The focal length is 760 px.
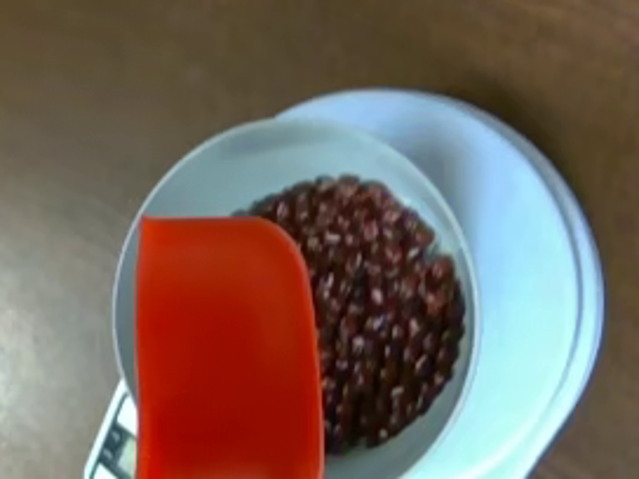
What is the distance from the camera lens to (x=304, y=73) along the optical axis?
331 mm

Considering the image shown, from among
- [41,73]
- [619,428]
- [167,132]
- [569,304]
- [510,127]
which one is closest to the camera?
[569,304]

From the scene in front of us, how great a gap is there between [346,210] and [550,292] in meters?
0.07

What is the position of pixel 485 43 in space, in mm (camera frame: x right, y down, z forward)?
(59, -72, 305)

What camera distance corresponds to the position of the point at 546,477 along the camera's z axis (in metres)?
0.29

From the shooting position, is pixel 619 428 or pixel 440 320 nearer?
pixel 440 320

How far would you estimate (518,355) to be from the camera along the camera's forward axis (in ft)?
0.84

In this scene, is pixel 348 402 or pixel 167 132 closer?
pixel 348 402

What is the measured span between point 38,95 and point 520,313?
10.35 inches

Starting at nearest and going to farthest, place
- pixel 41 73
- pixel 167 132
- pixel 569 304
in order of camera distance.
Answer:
1. pixel 569 304
2. pixel 167 132
3. pixel 41 73

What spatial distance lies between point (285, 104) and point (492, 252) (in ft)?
0.39

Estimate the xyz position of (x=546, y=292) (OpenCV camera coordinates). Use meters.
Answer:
(0.068, 0.017, 0.256)

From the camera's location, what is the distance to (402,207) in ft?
0.87

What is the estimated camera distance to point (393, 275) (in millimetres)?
262

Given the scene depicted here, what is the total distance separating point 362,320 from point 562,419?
0.233ft

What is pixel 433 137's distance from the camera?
27.0 cm

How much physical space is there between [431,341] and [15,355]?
0.23 meters

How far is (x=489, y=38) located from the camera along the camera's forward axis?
305 millimetres

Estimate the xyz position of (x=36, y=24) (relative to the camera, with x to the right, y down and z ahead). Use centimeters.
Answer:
(-14.9, -11.5, 38.8)

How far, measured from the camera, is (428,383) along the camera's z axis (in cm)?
25.6

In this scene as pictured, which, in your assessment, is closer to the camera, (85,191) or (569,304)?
(569,304)

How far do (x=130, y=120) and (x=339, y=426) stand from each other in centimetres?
18.4

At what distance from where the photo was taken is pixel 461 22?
0.31 meters
